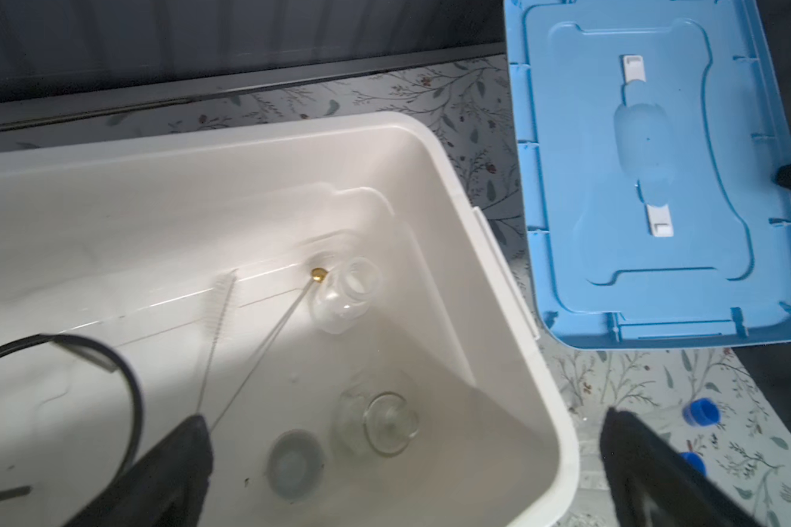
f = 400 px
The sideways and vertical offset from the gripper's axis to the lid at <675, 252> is 24 cm to the right and 10 cm down.
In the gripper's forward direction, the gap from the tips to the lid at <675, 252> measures 23 cm.
